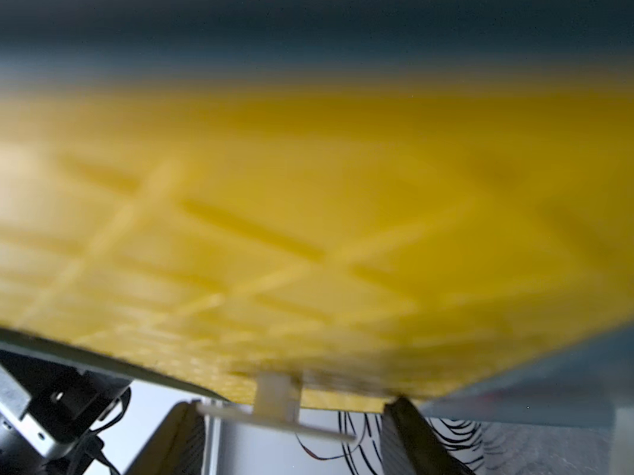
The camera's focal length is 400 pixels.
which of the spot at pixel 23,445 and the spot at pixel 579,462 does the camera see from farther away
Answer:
The spot at pixel 579,462.
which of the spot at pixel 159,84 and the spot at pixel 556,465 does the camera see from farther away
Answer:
The spot at pixel 556,465.
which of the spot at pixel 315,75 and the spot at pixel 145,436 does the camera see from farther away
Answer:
The spot at pixel 145,436.
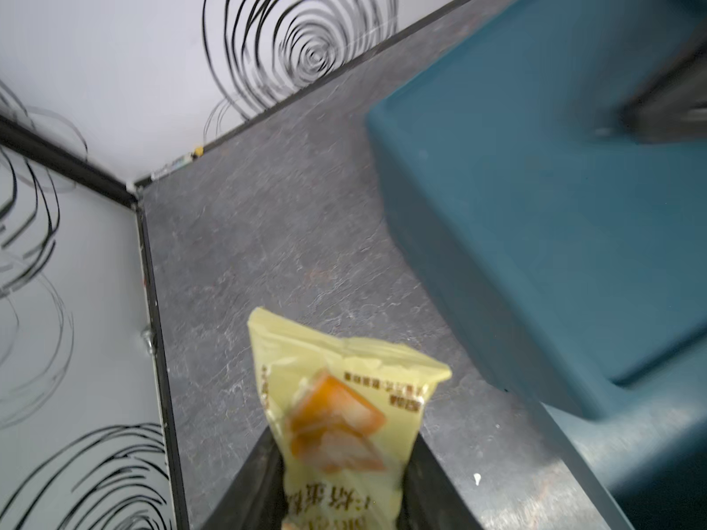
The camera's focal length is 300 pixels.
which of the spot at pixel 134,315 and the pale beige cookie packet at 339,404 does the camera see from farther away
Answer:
The spot at pixel 134,315.
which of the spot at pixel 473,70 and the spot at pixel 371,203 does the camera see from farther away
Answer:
The spot at pixel 371,203.
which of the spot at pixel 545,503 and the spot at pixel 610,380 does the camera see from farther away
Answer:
The spot at pixel 545,503.
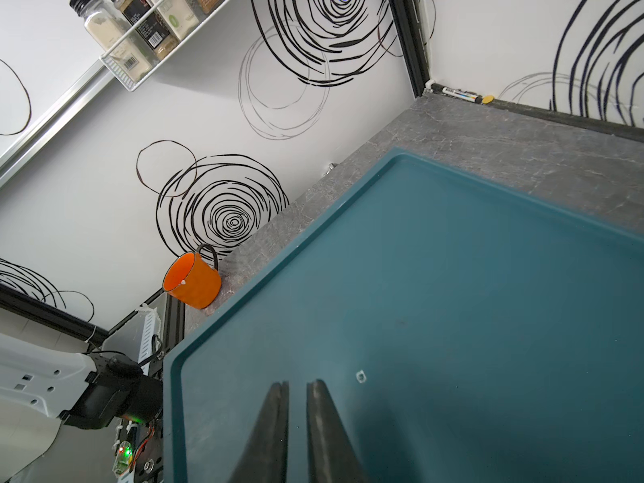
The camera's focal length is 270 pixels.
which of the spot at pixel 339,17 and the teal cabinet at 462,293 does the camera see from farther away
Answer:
The spot at pixel 339,17.
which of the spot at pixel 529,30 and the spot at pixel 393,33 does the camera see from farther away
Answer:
The spot at pixel 393,33.
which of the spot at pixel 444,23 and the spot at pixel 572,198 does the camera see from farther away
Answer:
The spot at pixel 444,23.
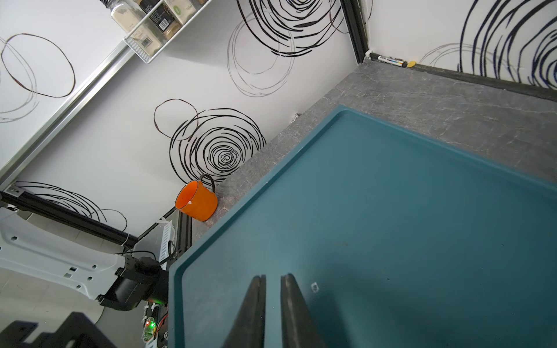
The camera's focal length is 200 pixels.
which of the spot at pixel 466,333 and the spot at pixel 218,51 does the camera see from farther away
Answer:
The spot at pixel 218,51.
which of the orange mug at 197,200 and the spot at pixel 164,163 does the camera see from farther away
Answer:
The spot at pixel 164,163.
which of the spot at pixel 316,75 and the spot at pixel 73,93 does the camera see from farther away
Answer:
The spot at pixel 316,75.
